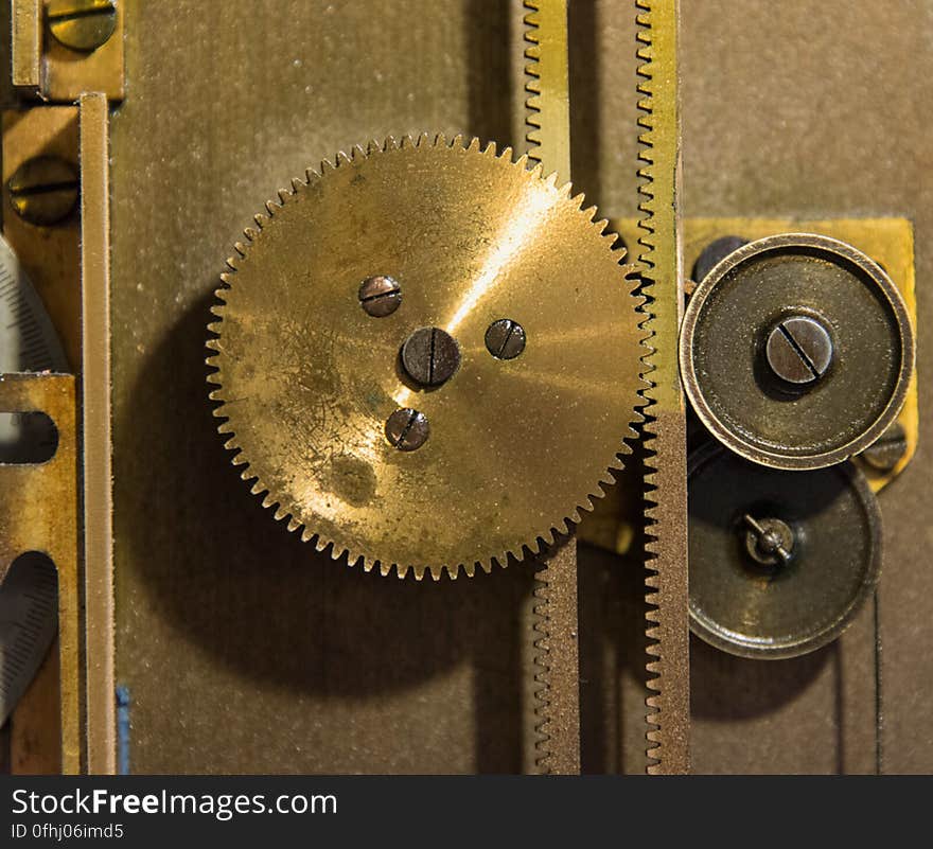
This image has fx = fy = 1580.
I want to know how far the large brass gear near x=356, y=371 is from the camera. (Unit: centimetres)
15.1 centimetres.

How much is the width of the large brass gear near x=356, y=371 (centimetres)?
4.2 centimetres.

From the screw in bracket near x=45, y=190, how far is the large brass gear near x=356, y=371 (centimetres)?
4.0 centimetres.

